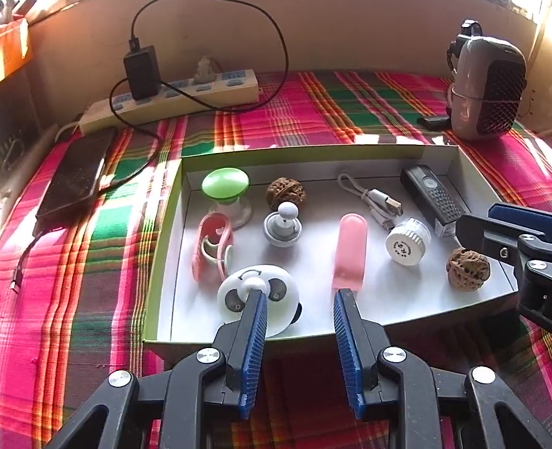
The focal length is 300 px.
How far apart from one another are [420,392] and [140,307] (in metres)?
0.170

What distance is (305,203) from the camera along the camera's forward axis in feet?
0.746

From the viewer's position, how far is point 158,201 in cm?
24.1

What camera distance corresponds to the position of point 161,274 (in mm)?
160

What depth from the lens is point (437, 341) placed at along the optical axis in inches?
5.79

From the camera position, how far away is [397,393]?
0.064m

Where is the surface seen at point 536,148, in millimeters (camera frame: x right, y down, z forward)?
(380, -112, 301)

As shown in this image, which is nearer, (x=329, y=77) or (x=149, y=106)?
(x=149, y=106)

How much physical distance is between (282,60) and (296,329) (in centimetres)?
43.0

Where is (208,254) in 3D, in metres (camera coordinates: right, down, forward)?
(-0.043, 0.019, 0.186)

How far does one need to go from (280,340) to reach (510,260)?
0.108 m

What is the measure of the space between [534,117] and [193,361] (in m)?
0.846

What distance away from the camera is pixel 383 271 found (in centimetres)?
18.4

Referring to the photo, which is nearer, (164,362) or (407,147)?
(164,362)

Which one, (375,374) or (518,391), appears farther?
(518,391)

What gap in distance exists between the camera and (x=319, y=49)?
430 millimetres

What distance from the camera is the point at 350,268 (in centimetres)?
16.3
